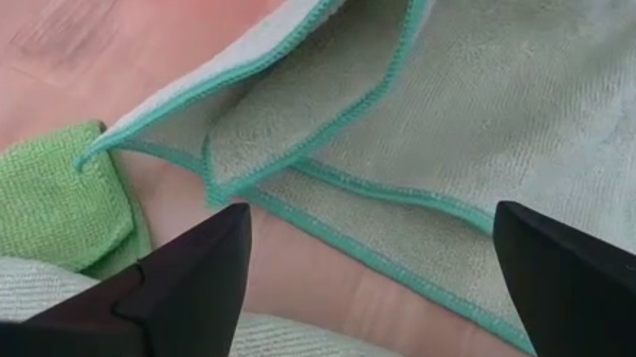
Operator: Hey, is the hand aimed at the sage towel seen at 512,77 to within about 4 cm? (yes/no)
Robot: no
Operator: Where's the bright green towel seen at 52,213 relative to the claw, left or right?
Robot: left
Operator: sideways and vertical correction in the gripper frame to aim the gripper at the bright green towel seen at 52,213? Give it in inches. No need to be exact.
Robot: 5 in to the left and 1 in down
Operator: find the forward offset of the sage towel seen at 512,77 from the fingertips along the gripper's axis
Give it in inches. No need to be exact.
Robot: 5 in
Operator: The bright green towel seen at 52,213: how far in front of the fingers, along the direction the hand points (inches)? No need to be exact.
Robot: 2 in
